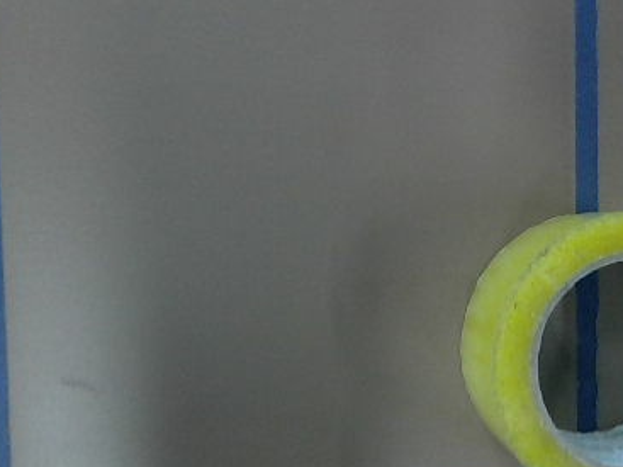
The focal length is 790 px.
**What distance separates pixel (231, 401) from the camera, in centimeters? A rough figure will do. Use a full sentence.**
From the lens, pixel (231, 401) is about 32 centimeters away.

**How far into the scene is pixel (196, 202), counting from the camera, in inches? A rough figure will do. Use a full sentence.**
The z-distance from the camera to pixel (196, 202) is 13 inches.

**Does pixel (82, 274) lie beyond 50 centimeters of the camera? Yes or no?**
No.

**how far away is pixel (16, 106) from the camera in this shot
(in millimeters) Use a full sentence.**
The range from the camera to pixel (16, 106) is 322 millimeters.

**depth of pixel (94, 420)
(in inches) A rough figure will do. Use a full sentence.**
The estimated depth of pixel (94, 420) from the camera is 13 inches.

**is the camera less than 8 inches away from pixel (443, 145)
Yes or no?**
No.

